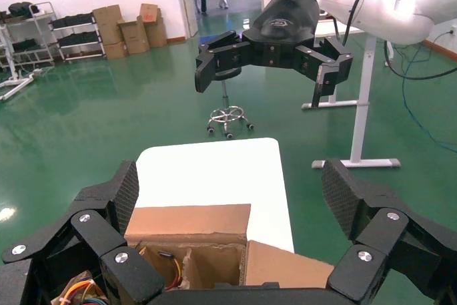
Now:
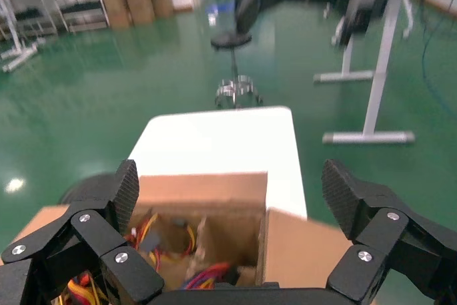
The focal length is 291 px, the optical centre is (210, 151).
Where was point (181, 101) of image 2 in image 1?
[174, 128]
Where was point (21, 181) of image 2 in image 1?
[13, 210]
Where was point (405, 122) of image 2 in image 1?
[390, 149]
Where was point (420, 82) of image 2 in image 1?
[403, 109]
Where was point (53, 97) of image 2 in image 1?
[48, 125]
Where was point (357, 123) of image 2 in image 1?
[345, 150]
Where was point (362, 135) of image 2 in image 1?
[350, 160]
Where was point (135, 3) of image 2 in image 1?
[130, 33]
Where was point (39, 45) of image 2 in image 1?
[36, 74]
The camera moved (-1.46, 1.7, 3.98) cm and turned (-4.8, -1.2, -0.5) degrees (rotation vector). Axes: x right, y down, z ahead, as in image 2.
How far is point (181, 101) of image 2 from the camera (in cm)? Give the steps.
Same point in image 1: (174, 128)
Lens distortion: small
Without the rotation = (174, 128) rotated by (4.8, 1.2, 0.5) degrees = (180, 103)
Disparity in y = 103 - 101 = 2 px, too small to triangulate
Depth by eye ≈ 265.2 cm
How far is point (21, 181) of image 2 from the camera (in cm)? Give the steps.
Same point in image 1: (13, 210)
Lens distortion: small
Without the rotation = (13, 210) rotated by (4.8, 1.2, 0.5) degrees = (24, 183)
Disparity in x = 24 - 21 = 3 px, too small to triangulate
Depth by eye ≈ 202.0 cm
